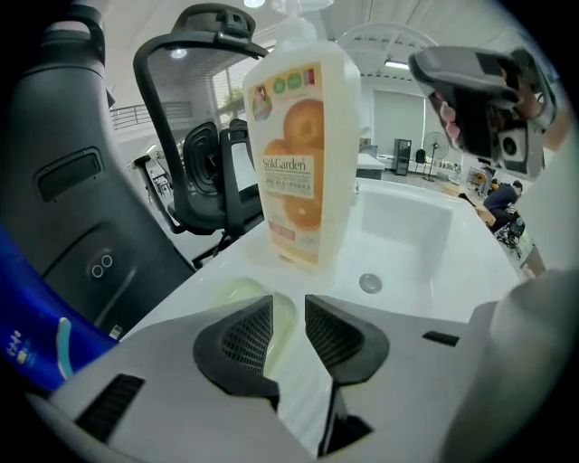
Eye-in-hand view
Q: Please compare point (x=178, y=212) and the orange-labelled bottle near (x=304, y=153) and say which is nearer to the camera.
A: The orange-labelled bottle near (x=304, y=153) is closer to the camera.
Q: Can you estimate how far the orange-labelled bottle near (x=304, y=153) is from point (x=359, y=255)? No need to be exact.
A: Looks like 350 millimetres.
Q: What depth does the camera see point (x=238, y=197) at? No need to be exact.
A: 460 millimetres, roughly.
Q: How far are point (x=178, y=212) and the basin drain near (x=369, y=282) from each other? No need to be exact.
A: Roughly 627 millimetres in a straight line.
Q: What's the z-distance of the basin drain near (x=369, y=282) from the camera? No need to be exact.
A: Roughly 299 millimetres.
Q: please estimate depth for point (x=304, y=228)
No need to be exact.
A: I'd estimate 133 millimetres.
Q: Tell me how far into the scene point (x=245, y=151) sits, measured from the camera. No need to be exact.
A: About 440 millimetres from the camera.
